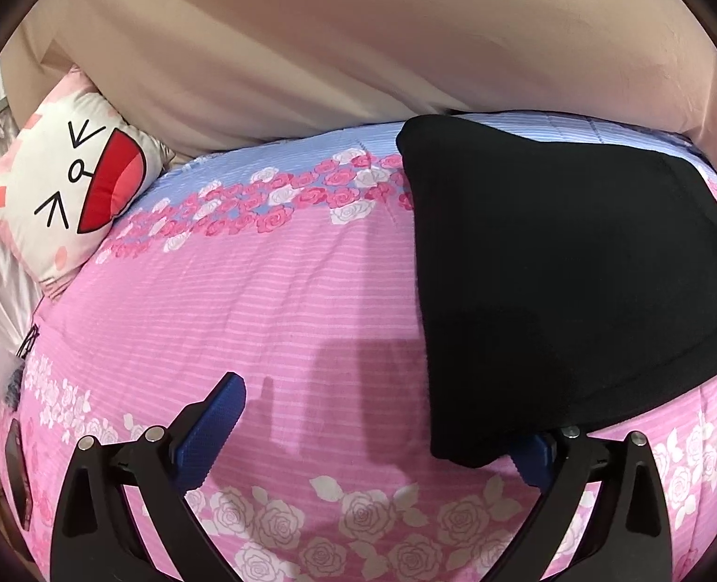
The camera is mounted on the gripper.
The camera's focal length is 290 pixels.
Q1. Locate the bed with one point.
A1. (267, 301)

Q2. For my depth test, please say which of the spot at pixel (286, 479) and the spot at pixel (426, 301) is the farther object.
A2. the spot at pixel (426, 301)

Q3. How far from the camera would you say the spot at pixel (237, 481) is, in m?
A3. 0.111 m

